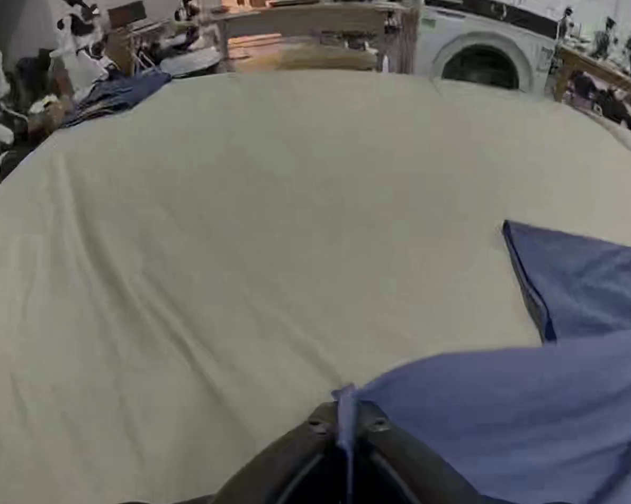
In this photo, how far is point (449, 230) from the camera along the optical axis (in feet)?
0.870

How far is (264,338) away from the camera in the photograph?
0.656 feet

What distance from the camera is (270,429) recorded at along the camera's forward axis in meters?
0.158

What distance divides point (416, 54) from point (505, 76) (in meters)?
0.398

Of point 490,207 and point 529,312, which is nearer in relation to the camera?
point 529,312

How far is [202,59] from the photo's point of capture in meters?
2.891

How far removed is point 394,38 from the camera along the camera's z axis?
111.5 centimetres

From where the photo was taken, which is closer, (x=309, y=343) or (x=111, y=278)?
(x=309, y=343)

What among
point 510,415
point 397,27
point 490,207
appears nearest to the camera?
point 510,415

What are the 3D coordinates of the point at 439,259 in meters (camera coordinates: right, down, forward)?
(0.105, 0.006, 0.241)

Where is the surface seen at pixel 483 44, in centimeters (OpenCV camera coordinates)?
(62.5, -82.7, 87.1)

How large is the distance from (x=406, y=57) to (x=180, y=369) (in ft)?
4.285

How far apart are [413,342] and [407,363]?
0.080 ft

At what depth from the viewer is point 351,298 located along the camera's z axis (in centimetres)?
22.0

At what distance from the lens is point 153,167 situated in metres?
0.370

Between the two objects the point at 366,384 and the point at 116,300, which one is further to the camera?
the point at 116,300

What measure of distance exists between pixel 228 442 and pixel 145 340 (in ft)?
0.330

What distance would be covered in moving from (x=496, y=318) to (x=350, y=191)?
0.614 ft

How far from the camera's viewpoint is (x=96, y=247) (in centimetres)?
27.0

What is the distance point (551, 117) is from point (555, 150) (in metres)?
0.236

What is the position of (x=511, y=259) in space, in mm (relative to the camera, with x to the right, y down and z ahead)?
(178, 5, 237)

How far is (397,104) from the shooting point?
502 millimetres

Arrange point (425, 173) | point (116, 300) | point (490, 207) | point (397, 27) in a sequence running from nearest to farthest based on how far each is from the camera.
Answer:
point (116, 300)
point (490, 207)
point (425, 173)
point (397, 27)
